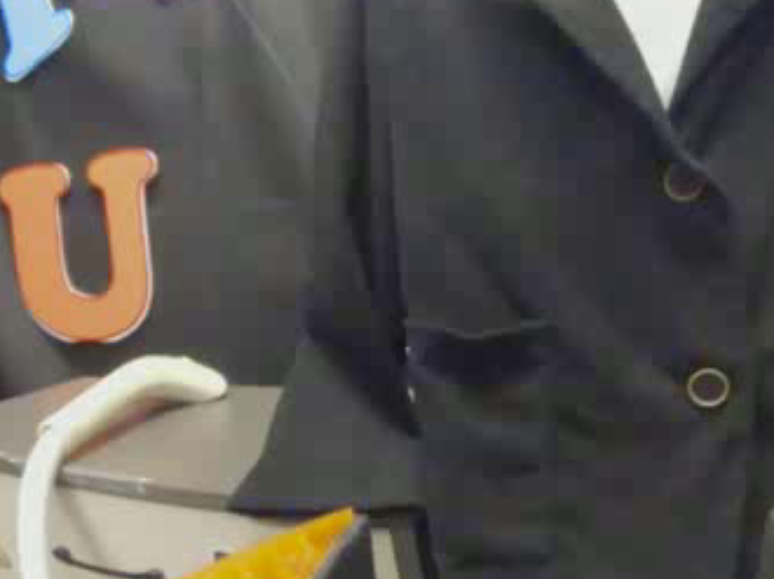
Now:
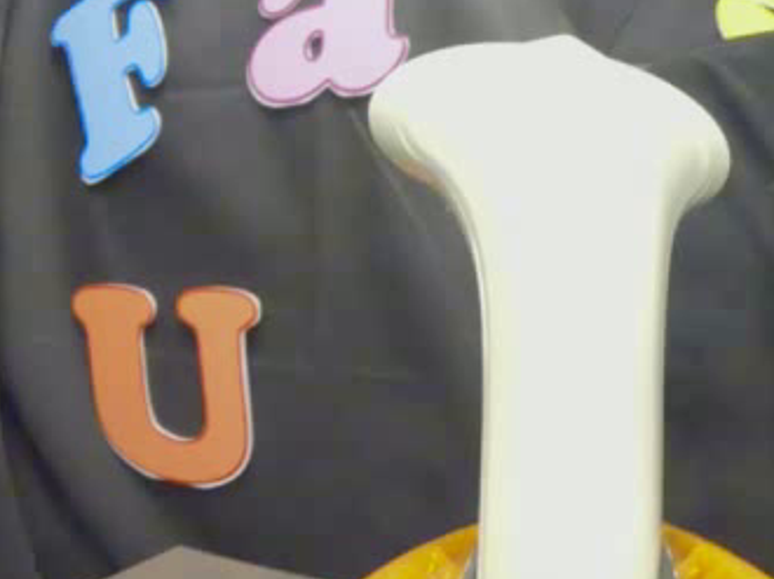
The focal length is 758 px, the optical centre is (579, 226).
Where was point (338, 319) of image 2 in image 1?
[223, 164]
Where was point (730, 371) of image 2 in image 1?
[436, 20]
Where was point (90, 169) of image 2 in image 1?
[12, 69]
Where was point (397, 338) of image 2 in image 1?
[268, 168]
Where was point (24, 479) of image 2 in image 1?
out of view
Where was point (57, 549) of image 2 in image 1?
out of view
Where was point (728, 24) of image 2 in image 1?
out of view
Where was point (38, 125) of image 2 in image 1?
out of view
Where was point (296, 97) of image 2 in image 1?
out of view
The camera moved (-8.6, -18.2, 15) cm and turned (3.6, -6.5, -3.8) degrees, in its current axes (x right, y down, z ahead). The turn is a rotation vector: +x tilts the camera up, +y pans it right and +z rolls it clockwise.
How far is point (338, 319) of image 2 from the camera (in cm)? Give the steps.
In image 1: (223, 164)
Lens distortion: too large to triangulate
Estimated depth ≈ 77.5 cm
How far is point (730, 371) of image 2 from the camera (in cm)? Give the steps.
In image 1: (436, 20)
Lens distortion: too large to triangulate
Estimated depth ≈ 29.1 cm
